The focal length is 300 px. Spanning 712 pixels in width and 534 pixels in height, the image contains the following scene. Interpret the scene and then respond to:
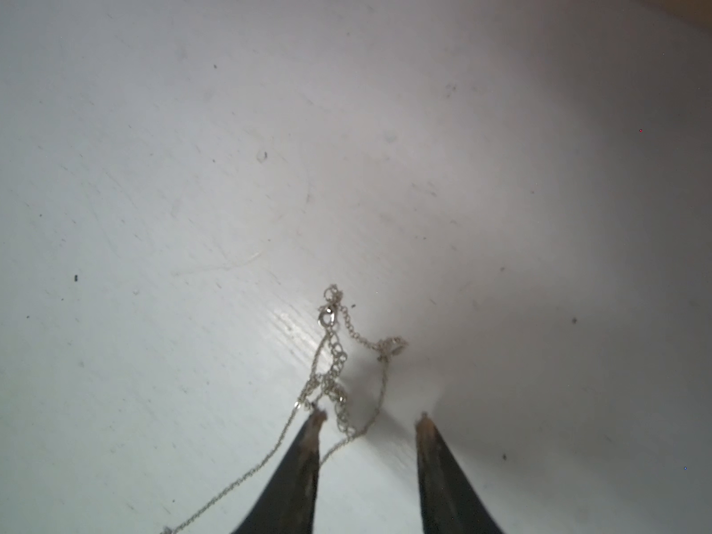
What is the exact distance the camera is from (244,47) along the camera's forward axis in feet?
0.338

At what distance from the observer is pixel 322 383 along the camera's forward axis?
11.1 cm

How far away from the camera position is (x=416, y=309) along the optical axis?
100 millimetres

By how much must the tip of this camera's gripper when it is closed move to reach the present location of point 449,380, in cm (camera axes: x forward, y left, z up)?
(0.5, -2.9, 1.5)

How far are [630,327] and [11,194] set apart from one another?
0.242 m

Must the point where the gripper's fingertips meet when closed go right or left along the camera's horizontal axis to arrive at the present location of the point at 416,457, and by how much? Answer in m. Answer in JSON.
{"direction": "right", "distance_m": 0.019}

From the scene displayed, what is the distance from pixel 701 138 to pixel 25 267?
9.87 inches

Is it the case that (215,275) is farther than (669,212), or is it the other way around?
(215,275)

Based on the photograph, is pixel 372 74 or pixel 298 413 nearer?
pixel 372 74

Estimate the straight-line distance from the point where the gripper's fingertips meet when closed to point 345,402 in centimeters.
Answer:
1.6

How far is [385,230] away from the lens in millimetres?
99

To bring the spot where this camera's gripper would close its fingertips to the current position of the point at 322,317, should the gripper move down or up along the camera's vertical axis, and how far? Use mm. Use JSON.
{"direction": "up", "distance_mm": 33}

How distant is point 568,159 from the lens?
0.085 meters

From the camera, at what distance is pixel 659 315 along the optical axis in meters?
0.084

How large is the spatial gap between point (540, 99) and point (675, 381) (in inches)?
3.38

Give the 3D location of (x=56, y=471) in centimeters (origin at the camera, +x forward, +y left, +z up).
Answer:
(14.8, 14.5, -9.2)

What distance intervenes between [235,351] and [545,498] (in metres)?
0.118

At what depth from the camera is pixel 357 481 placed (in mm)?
113

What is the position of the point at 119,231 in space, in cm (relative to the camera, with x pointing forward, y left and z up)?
(12.4, 9.6, 1.4)

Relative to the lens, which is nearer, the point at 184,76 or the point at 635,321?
the point at 635,321

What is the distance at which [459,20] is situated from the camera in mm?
88

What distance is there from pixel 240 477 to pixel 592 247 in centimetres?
15.0

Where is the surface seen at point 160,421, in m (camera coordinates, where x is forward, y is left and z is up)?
(0.130, 0.084, -0.062)

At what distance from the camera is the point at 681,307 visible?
0.272 feet

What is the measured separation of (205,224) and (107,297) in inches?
2.27
